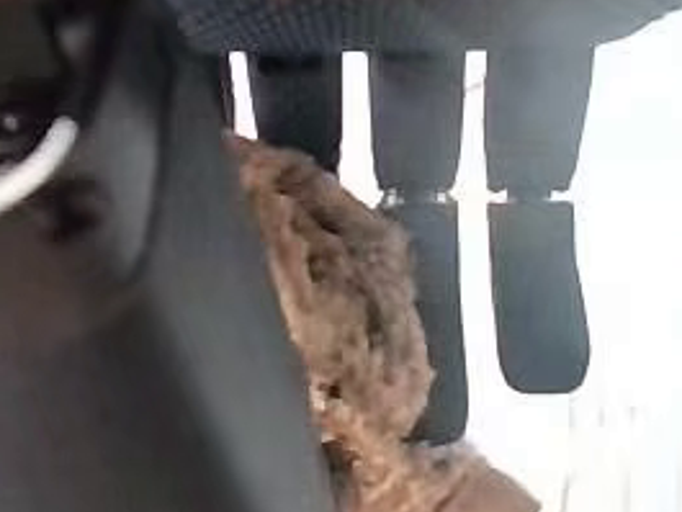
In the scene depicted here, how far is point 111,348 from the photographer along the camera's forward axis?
61mm

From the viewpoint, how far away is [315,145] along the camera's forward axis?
0.446ft

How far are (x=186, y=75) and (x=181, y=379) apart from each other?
0.026 metres

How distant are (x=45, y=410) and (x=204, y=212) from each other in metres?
0.021

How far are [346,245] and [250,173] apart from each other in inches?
0.72

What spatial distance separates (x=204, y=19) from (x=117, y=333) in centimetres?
3.3

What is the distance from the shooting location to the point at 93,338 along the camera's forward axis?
0.060 metres

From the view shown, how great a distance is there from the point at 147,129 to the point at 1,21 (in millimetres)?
13

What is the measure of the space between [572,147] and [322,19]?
0.210ft

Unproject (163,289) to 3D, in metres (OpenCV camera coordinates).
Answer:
(-0.014, 0.003, 0.061)

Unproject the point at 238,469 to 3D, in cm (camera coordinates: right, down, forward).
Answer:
(-1.0, 2.0, 7.3)

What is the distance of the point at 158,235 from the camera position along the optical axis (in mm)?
60

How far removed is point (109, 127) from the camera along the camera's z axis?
56mm

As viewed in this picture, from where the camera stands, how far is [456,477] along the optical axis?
0.137 m

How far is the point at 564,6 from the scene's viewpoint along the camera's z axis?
6.9 cm

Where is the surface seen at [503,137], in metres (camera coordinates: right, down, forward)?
(0.026, -0.019, 0.125)

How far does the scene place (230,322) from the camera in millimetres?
71

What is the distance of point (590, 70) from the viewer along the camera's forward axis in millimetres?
117
